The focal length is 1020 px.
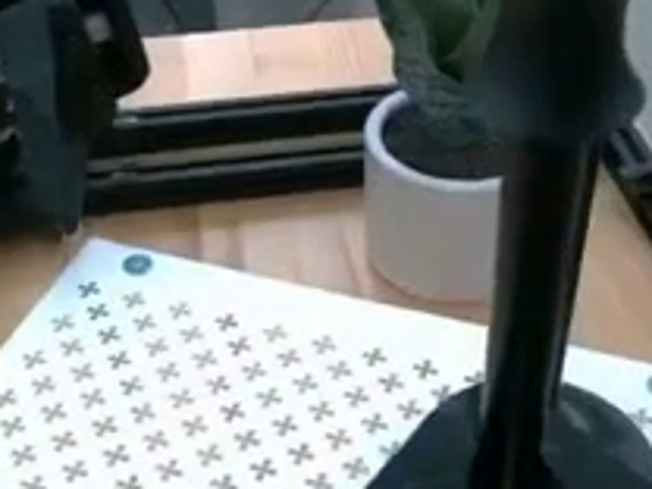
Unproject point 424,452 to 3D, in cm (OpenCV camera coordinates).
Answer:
(0.9, 1.9, 9.2)

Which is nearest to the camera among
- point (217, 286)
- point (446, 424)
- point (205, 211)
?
point (446, 424)

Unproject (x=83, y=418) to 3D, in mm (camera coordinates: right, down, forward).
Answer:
(-67, 49, 289)

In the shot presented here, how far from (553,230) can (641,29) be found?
2.489 metres

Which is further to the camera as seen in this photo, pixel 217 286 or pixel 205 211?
pixel 205 211

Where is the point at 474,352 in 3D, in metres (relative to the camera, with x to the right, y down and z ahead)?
(0.045, 0.032, 0.301)

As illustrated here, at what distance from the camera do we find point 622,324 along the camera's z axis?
1.627 ft

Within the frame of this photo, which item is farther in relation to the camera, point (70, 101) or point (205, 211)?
point (205, 211)

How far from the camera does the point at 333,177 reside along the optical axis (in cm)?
58.8

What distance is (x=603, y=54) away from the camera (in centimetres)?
7.1

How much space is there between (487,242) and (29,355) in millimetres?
248

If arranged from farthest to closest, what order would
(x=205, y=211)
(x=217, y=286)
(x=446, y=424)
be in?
(x=205, y=211), (x=217, y=286), (x=446, y=424)

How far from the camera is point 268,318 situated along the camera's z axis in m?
0.316

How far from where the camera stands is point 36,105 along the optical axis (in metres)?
0.338

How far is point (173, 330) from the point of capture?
0.314m

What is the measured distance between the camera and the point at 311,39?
711 mm

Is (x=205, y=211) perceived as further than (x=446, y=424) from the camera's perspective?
Yes

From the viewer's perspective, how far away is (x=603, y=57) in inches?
2.81

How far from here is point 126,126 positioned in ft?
1.975

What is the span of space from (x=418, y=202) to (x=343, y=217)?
94mm

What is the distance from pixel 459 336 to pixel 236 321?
2.69 inches

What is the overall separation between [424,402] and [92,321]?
0.106m
